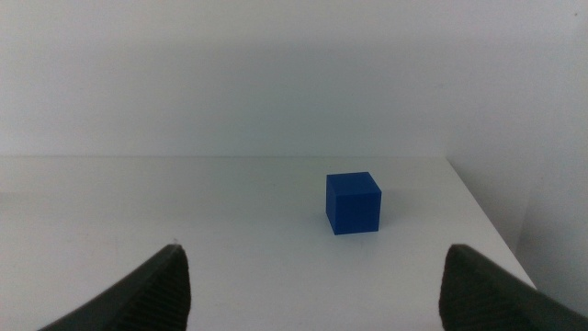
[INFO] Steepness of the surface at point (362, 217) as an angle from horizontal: 86°
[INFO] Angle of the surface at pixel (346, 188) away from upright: 88°
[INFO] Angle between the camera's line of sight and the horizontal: 25°
